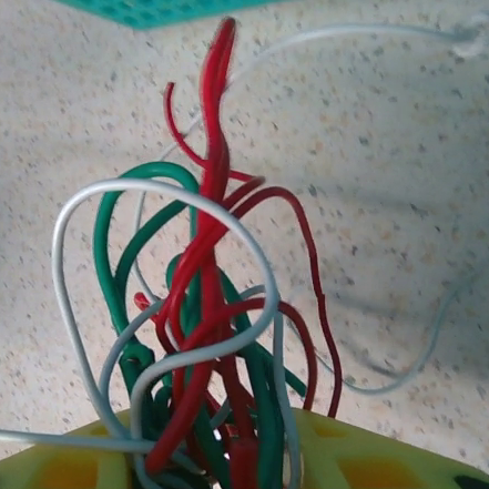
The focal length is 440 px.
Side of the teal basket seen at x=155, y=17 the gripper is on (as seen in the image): right
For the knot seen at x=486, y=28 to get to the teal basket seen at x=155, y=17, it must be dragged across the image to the left.
